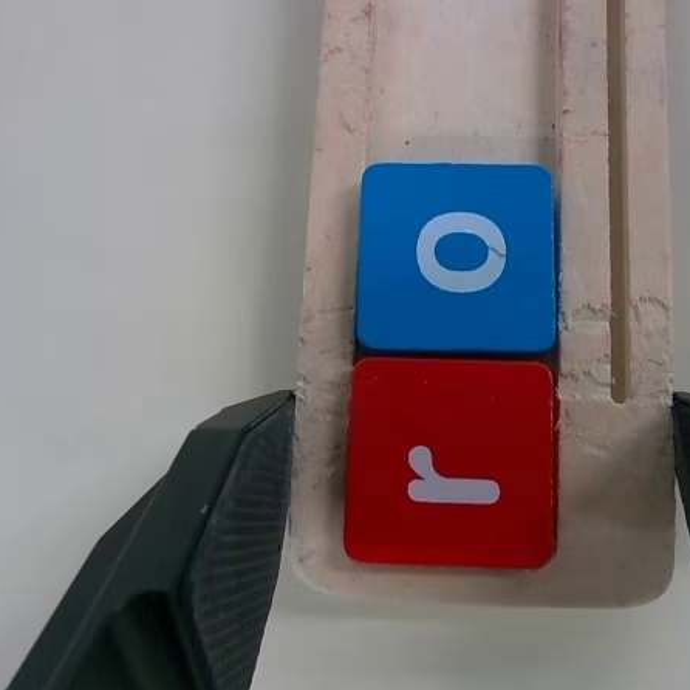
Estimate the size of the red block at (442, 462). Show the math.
True size ≈ 3.1 cm
Edge pixels: (349, 459), (554, 466)
Apparent size = sqrt((554 - 349)^2 + (466 - 459)^2) = 205 px
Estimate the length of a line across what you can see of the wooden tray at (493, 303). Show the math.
True size ≈ 6.1 cm
Edge pixels: (304, 303), (670, 303)
Apparent size = 670 - 304 = 366 px
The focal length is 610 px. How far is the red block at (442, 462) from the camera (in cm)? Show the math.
Depth = focal length * true size / apparent size = 610 * 3.1 / 205 = 9.2 cm
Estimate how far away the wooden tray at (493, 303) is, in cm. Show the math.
Depth = focal length * true size / apparent size = 610 * 6.1 / 366 = 10.2 cm
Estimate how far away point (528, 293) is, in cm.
9.7
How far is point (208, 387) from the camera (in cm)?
11.9
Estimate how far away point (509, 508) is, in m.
0.091
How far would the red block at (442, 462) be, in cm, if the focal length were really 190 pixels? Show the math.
Depth = focal length * true size / apparent size = 190 * 3.1 / 205 = 2.9 cm
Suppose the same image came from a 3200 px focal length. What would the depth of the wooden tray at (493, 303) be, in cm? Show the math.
Depth = focal length * true size / apparent size = 3200 * 6.1 / 366 = 53.3 cm
